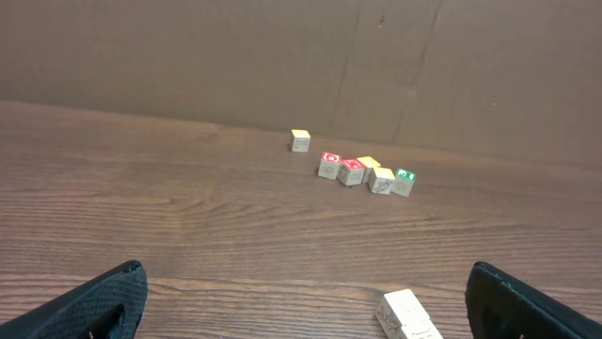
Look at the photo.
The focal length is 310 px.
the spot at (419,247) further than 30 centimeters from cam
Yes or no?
yes
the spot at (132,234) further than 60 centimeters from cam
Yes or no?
no
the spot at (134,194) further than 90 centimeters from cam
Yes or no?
no
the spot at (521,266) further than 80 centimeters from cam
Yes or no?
no
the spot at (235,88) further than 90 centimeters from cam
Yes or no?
no
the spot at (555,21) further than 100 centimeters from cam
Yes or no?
no
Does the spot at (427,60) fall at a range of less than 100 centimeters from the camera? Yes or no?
yes
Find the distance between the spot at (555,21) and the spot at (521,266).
49.0 centimeters
